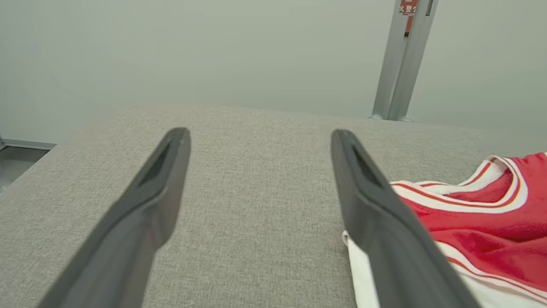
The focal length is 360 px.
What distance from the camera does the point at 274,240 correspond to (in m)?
0.287

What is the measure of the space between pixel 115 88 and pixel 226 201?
0.625 metres

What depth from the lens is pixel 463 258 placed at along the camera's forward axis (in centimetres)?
25.5

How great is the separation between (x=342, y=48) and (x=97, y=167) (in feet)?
1.827

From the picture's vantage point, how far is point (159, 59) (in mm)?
770

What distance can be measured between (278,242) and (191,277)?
0.071 metres

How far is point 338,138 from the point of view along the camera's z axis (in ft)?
0.334

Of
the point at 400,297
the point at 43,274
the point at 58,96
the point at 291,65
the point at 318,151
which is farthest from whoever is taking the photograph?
the point at 58,96

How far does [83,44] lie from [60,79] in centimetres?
11.6

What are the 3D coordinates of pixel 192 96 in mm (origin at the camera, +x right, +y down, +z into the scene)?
(-188, -135, 812)

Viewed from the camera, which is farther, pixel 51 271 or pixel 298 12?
pixel 298 12

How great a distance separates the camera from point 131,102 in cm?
82.6

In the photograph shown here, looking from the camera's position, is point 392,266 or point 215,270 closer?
point 392,266

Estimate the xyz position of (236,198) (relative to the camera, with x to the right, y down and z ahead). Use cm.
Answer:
(-3.3, 4.0, 32.4)

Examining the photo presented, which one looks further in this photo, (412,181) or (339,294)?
(412,181)

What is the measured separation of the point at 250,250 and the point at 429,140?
284mm

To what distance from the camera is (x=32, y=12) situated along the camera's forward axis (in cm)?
72.4

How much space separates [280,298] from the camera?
0.247 meters

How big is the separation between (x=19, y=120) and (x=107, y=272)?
1.026 m

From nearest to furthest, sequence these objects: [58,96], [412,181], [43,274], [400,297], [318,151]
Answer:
[400,297]
[43,274]
[412,181]
[318,151]
[58,96]

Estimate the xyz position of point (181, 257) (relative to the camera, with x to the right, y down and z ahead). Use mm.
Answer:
(-69, 77, 268)

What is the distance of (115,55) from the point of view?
76.9 centimetres

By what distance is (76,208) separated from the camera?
0.308 meters
